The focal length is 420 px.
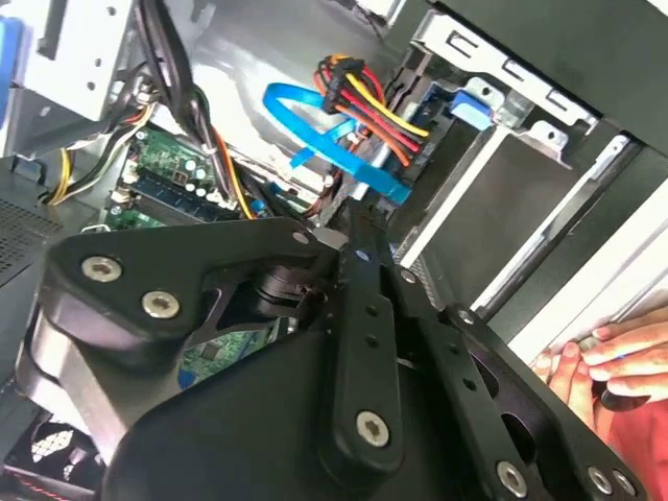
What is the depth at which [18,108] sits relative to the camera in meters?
0.177

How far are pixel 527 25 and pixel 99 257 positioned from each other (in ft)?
0.512

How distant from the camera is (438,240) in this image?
33.5 cm

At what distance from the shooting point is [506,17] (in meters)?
0.145

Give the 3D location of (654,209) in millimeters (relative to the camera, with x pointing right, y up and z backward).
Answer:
(289, 34, -365)

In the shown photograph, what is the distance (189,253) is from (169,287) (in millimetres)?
13

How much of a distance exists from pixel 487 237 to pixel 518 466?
209 millimetres

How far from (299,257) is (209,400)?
0.055 meters

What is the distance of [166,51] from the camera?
0.195 metres

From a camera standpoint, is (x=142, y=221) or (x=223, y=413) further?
(x=142, y=221)

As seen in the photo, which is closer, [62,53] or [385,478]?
[385,478]

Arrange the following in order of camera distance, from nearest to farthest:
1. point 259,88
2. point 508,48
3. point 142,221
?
point 508,48 → point 259,88 → point 142,221

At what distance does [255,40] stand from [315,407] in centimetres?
30.1

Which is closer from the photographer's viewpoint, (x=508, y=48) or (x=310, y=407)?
(x=310, y=407)

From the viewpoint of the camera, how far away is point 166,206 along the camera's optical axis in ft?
1.064

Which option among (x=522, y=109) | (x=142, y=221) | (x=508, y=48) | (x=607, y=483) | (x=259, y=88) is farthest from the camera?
(x=142, y=221)

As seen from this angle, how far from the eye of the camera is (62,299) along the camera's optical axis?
0.066 metres

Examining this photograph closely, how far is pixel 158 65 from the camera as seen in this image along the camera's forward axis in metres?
0.218

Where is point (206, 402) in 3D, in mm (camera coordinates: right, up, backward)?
(-20, -24, -64)

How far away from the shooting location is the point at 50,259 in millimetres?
69

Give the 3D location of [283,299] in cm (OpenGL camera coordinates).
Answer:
(-1.4, -1.4, -11.5)

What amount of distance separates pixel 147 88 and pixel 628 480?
312 millimetres

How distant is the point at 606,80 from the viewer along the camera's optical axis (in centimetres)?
15.4
